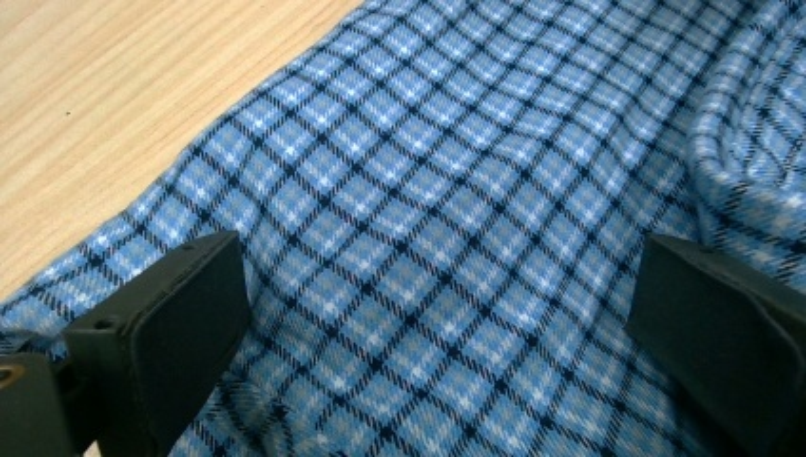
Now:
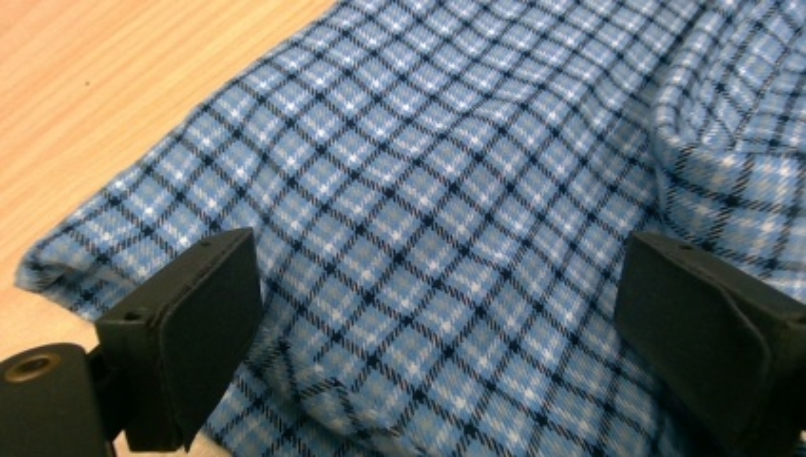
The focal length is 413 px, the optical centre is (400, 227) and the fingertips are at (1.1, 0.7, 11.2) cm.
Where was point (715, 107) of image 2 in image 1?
[760, 135]
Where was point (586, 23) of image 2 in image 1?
[610, 44]
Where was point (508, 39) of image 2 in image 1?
[526, 63]
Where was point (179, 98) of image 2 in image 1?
[168, 128]
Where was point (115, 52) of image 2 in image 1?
[98, 78]
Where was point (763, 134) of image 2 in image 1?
out of view
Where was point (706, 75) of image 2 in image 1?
[746, 100]
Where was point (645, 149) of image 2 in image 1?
[684, 185]
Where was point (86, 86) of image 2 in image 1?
[66, 116]
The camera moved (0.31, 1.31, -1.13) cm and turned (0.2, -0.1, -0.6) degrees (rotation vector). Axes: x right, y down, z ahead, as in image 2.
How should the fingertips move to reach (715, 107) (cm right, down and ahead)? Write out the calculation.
Same point in image 1: (760, 135)
Lens distortion: small
With the camera's turn undone = (760, 135) rotated by (-0.2, 0.1, 0.6) degrees = (762, 140)
Shift in x = 762 - 715 = 47 px
Pixels from centre = 762 - 400 = 362 px
Depth = (focal length * move right - pixels from centre * move ahead) / shift = (413 * 0.31 - 362 * (-1.13)) / 47 = (128.03 - (-409.06)) / 47 = 537.09 / 47 = 11.4 cm
Right of the camera = (x - centre x) * depth / focal length = (715 - 400) * 11.4 / 413 = 8.7 cm
Down from the camera = (y - centre y) * depth / focal length = (107 - 227) * 11.4 / 413 = -3.3 cm
From the fingertips = (right, down, depth) - fingertips = (8.7, -3.3, 11.4) - (1.1, 0.7, 11.2) = (7.6, -4.0, 0.2) cm
Between the fingers? no
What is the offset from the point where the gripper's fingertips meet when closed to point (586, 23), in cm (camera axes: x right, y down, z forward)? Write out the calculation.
Same point in image 1: (610, 44)
Lens distortion: small
With the camera's turn undone = (610, 44) rotated by (-0.2, 0.1, 0.6) degrees = (612, 48)
Shift in x = 612 - 586 = 26 px
Pixels from centre = 612 - 400 = 212 px
Depth = (focal length * move right - pixels from centre * move ahead) / shift = (413 * 0.31 - 212 * (-1.13)) / 26 = (128.03 - (-239.56)) / 26 = 367.59 / 26 = 14.1 cm
Right of the camera = (x - centre x) * depth / focal length = (586 - 400) * 14.1 / 413 = 6.4 cm
Down from the camera = (y - centre y) * depth / focal length = (23 - 227) * 14.1 / 413 = -7.0 cm
From the fingertips = (right, down, depth) - fingertips = (6.4, -7.0, 14.1) - (1.1, 0.7, 11.2) = (5.3, -7.7, 2.9) cm
Between the fingers? no
